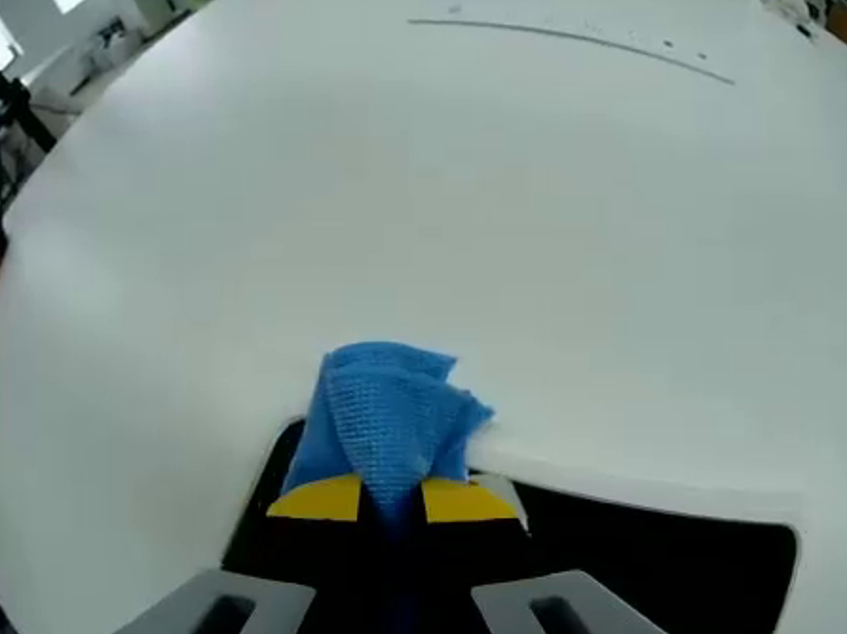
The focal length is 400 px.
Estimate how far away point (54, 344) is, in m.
0.204
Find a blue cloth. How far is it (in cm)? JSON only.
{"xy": [390, 424], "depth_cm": 10.5}
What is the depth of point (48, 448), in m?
0.168
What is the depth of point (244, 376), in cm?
16.4
